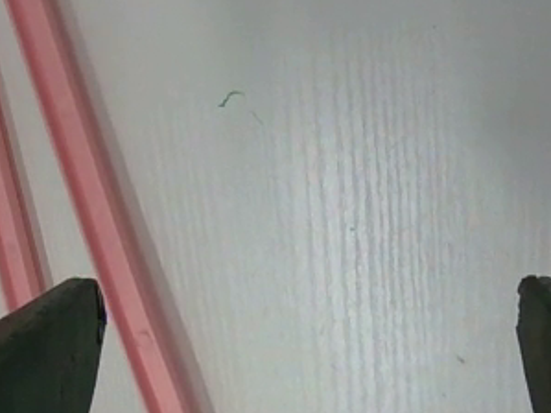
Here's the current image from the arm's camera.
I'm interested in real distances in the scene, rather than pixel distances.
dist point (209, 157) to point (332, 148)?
about 48 mm

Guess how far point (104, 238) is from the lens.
about 314 mm

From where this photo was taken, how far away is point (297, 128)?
about 275 mm

